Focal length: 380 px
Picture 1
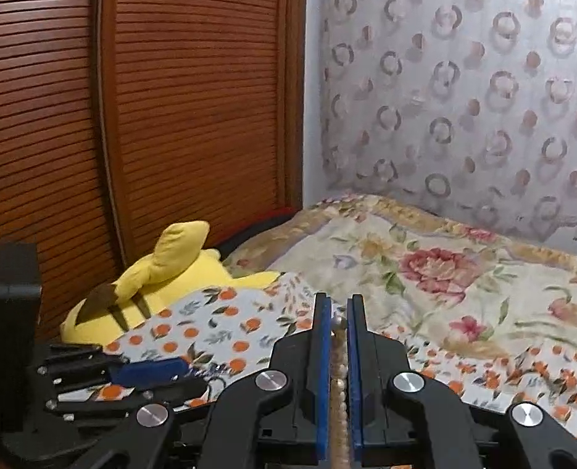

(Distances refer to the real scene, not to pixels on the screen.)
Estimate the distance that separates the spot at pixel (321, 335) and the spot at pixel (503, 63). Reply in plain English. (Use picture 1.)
A string stretched from the spot at pixel (321, 335) to the spot at pixel (503, 63) would measure 2.06 m.
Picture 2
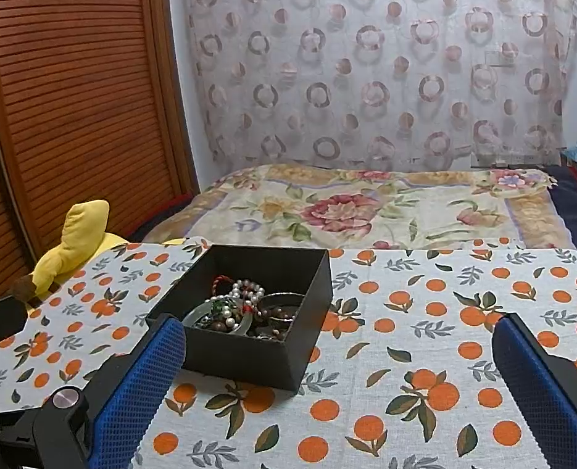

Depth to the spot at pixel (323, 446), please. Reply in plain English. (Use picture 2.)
Relative to the camera, the spot at pixel (323, 446) sits at a depth of 0.23 m.
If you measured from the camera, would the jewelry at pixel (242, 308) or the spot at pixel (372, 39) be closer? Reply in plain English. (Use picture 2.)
Of the jewelry at pixel (242, 308) and the spot at pixel (372, 39), nearest the camera position is the jewelry at pixel (242, 308).
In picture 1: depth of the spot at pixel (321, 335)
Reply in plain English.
The spot at pixel (321, 335) appears at a camera distance of 0.10 m.
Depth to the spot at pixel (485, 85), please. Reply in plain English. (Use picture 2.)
Along the camera's viewing axis, the spot at pixel (485, 85) is 1.76 m out.
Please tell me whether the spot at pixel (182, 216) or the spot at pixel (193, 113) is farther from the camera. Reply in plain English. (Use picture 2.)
Between the spot at pixel (193, 113) and the spot at pixel (182, 216), the one that lies farther from the camera is the spot at pixel (193, 113).
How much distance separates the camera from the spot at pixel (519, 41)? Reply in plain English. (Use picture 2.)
The range from the camera to the spot at pixel (519, 41) is 1.57 m.
